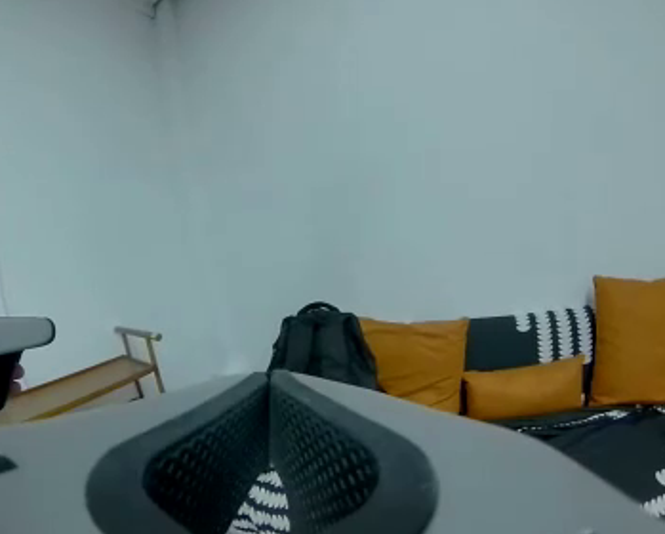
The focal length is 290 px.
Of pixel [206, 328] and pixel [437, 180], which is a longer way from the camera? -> pixel [206, 328]
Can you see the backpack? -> Yes
